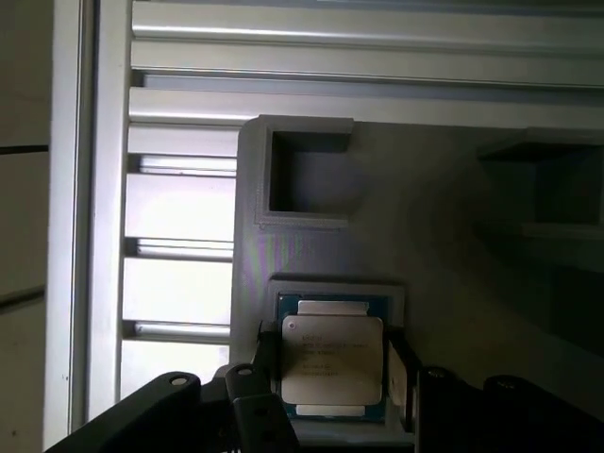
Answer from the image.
Prompt: Tell me: the cpu near (x=332, y=366) or the spot at pixel (x=41, y=216), which is nearer the camera? Return JSON.
Response: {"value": "cpu near (x=332, y=366)"}

Prompt: Tell me: the spot at pixel (x=215, y=198) or the spot at pixel (x=522, y=231), which is nearer the camera? Return JSON.
Response: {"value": "spot at pixel (x=522, y=231)"}

Prompt: What's the z-distance of the grey fixture plate near (x=311, y=236) from the camera? Use centimetres. No need to be exact. Return JSON.
Response: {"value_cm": 17}

